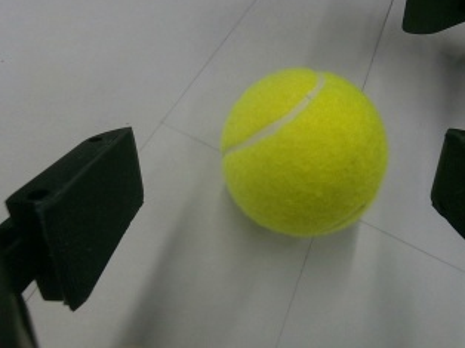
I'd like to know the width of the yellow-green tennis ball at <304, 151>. Best guess: 0.061 m.
